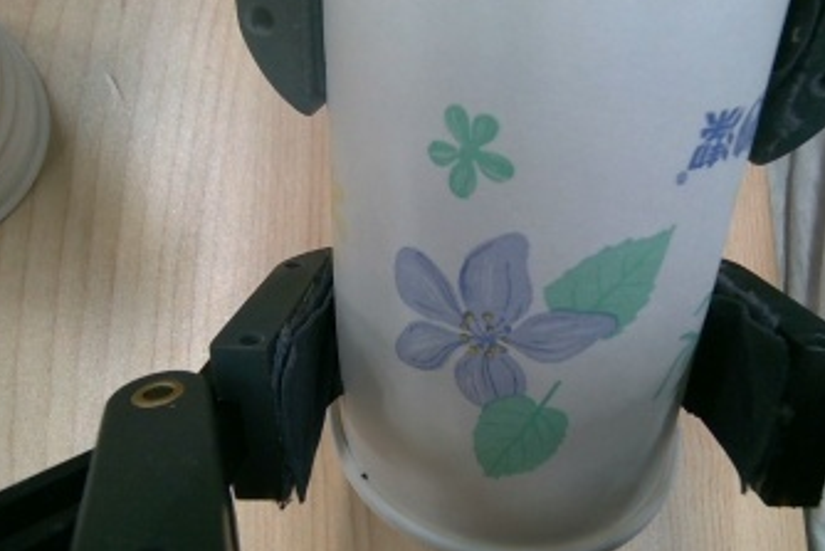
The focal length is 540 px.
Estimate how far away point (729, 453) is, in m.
0.07
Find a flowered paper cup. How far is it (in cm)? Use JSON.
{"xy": [547, 105], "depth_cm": 4.5}
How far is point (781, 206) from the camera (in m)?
0.18
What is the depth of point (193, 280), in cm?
14.1
